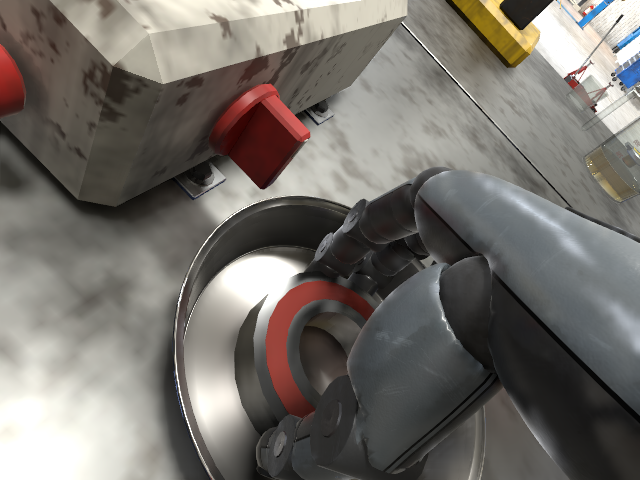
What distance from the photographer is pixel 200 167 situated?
214 mm

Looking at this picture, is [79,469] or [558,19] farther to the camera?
[558,19]

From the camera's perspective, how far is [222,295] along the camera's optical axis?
0.593 ft

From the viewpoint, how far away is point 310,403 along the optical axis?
15.6 cm

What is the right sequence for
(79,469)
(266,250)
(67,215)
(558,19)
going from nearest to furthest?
(79,469), (67,215), (266,250), (558,19)

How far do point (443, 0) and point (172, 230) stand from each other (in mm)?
747

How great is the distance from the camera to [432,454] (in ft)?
0.626

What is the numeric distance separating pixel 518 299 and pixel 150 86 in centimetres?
11.9

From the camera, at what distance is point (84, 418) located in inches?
5.57

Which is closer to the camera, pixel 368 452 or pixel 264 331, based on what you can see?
pixel 368 452

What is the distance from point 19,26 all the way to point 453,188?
144 millimetres

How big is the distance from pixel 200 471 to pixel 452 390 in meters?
0.114

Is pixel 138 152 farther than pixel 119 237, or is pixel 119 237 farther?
pixel 119 237

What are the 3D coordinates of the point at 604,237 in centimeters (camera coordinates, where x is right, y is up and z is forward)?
(5.0, 0.0, 7.3)

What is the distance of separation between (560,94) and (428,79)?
59.1 centimetres

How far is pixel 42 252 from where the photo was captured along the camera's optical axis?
0.160 meters

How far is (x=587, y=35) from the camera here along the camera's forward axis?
42.538ft

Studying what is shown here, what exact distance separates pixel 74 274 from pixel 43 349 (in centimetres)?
3.1

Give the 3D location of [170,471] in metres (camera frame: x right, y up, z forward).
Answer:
(-0.053, -0.083, 0.148)

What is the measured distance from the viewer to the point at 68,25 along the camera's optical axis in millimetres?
121

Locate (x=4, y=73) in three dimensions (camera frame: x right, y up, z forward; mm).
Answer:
(-98, 52, 128)

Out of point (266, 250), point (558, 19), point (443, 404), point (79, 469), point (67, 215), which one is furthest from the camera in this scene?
point (558, 19)

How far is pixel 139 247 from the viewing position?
18.3 cm
